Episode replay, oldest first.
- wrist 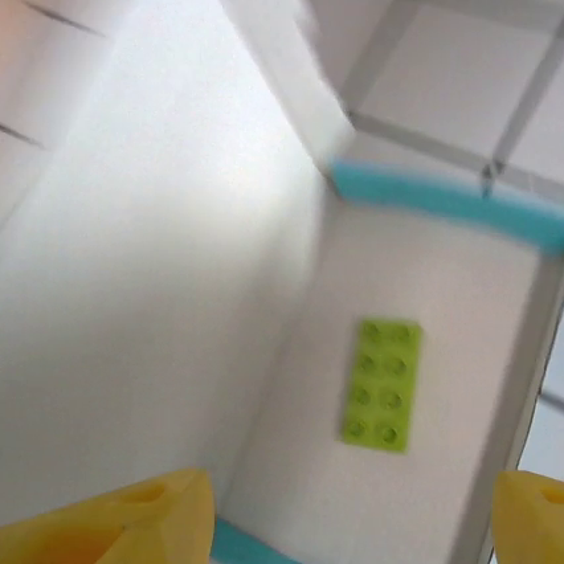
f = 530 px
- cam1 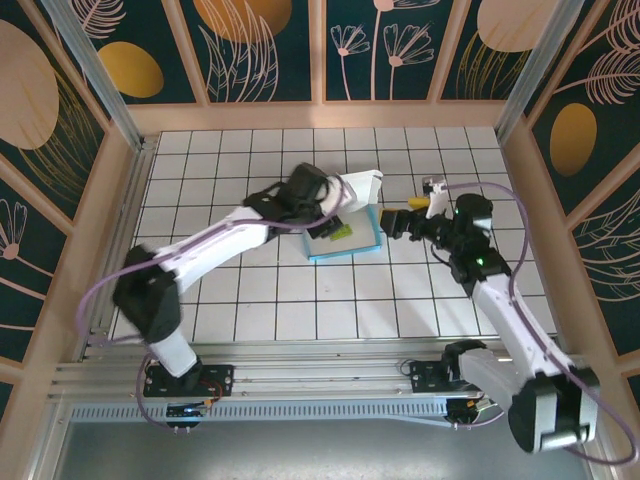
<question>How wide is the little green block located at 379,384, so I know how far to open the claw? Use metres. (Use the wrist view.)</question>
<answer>Roughly 0.034 meters.</answer>
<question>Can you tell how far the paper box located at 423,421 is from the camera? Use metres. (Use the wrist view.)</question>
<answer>Roughly 0.261 meters.</answer>
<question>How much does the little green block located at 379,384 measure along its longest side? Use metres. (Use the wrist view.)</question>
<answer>Roughly 0.065 meters.</answer>
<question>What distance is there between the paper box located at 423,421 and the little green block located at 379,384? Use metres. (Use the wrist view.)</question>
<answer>Roughly 0.028 meters.</answer>
